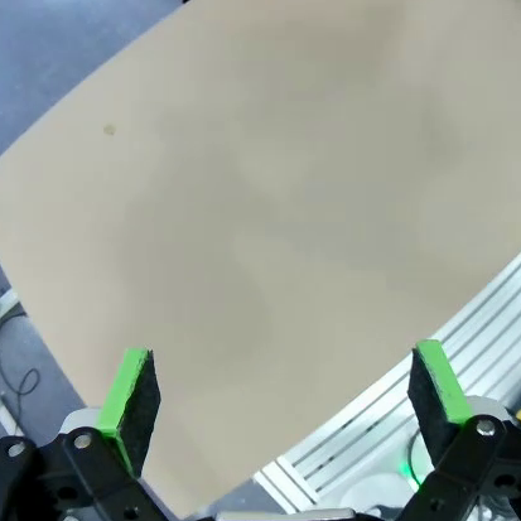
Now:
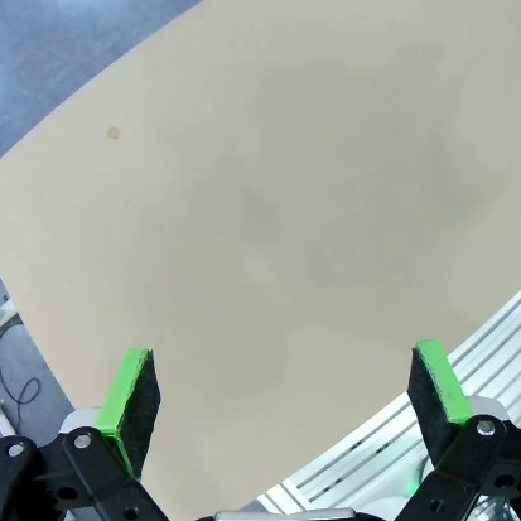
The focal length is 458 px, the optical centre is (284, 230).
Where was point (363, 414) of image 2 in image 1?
[352, 392]
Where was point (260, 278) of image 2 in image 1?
[252, 265]
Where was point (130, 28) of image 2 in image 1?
[119, 21]
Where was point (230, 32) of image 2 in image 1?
[219, 30]
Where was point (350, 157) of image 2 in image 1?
[335, 149]
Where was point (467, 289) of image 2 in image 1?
[449, 273]
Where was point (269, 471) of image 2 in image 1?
[262, 450]
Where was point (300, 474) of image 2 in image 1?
[294, 452]
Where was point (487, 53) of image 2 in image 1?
[468, 47]
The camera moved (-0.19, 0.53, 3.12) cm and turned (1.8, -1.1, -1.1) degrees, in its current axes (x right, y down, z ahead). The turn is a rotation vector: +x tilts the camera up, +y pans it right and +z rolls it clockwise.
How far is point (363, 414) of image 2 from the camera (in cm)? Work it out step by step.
Match in image 1: (352, 392)
Lens distortion: too large to triangulate
Estimated depth ≈ 50.6 cm
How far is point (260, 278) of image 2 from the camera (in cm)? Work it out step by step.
Match in image 1: (252, 265)
Lens distortion: small
Corrected for the turn = (252, 265) rotated by (-1.8, 1.1, 1.1) degrees = (260, 279)
Disparity in y = 279 - 278 = 1 px, too small to triangulate
Estimated depth ≈ 54.6 cm
